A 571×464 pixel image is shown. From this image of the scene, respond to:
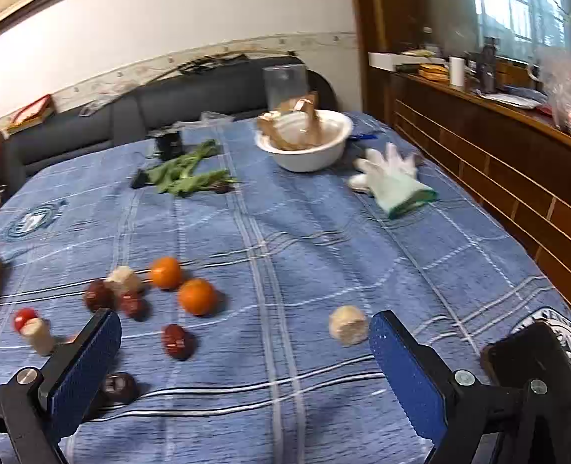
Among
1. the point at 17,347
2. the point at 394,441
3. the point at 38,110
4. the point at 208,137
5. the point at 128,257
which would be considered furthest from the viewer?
the point at 38,110

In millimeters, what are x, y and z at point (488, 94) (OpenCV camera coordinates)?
(476, -300, 532)

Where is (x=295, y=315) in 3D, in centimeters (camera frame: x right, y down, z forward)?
(0.9, 6.8, 24.3)

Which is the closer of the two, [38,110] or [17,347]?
[17,347]

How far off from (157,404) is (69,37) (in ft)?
6.206

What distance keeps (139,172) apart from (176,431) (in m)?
0.435

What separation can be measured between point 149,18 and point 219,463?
5.798 feet

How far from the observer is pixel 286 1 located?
50.03 inches

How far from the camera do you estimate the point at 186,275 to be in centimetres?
28.9

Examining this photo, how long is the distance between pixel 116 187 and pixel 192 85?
1002mm

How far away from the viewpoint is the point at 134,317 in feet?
0.783

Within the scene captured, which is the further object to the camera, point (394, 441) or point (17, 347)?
point (17, 347)

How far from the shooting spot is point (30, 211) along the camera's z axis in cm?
45.7

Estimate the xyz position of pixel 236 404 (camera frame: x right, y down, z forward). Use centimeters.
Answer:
(-2.9, 11.4, 17.8)

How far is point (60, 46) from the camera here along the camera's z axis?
113.8 centimetres

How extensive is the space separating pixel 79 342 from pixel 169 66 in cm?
166.5

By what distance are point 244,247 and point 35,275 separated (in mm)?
283

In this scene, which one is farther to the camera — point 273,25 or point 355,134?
point 273,25

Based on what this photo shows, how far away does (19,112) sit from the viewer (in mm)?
1230

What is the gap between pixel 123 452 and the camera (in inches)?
5.47

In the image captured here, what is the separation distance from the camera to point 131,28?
1204 mm

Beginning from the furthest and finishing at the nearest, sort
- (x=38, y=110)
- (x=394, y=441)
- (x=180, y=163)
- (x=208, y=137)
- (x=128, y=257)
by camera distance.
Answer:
(x=38, y=110), (x=208, y=137), (x=180, y=163), (x=128, y=257), (x=394, y=441)

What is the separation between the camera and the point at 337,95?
1.563 m
